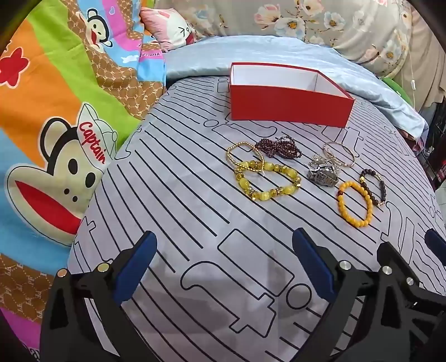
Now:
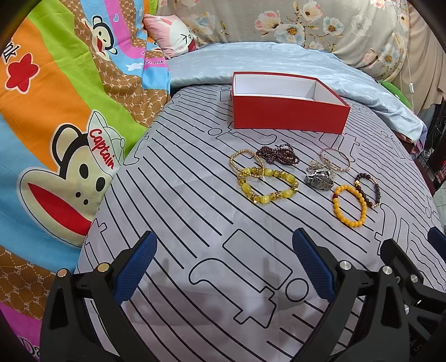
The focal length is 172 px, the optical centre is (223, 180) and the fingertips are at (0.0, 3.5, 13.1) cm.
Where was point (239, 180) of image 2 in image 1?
[236, 175]
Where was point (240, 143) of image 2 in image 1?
[238, 135]
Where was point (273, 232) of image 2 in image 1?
[273, 232]
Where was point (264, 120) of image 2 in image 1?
[264, 111]
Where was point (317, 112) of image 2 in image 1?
[319, 104]
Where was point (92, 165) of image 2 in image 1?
[82, 160]
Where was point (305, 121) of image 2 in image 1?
[307, 113]
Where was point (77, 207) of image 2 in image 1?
[65, 204]
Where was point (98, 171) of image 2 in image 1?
[88, 166]
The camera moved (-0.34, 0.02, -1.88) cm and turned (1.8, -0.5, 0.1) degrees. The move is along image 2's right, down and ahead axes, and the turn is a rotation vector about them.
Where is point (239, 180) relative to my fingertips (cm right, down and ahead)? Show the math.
Same point in image 1: (236, 175)
Lens distortion: small
Corrected for the turn = (236, 175) rotated by (-1.8, 0.5, -0.1) degrees = (238, 180)
Parallax in x = 238 − 239 = -1 px, too small to triangulate
Depth by eye ≈ 23.0 cm
Right of the camera = (x − centre x) × depth / focal length = (239 − 223) × 23.0 / 172 = 2.1 cm
Down from the camera = (y − centre y) × depth / focal length = (180 − 180) × 23.0 / 172 = 0.0 cm
From the fingertips = (right, down, depth) − fingertips = (2.1, 0.0, 23.0) − (0.0, 3.5, 13.1) = (2.1, -3.5, 9.9) cm
Would closing now pinch that exact spot? no
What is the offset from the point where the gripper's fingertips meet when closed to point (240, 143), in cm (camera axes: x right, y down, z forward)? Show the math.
Same point in image 1: (238, 135)
Lens distortion: small
Corrected for the turn = (238, 135) rotated by (-1.8, 0.5, -0.1) degrees = (239, 141)
Parallax in y = 141 − 143 = -2 px, too small to triangulate
Depth by eye ≈ 27.8 cm
Right of the camera ≈ 2.9 cm
Down from the camera ≈ -6.1 cm
From the fingertips = (right, down, depth) − fingertips = (2.9, -6.1, 27.8) − (0.0, 3.5, 13.1) = (2.9, -9.6, 14.7) cm
Would closing now pinch that exact spot? no
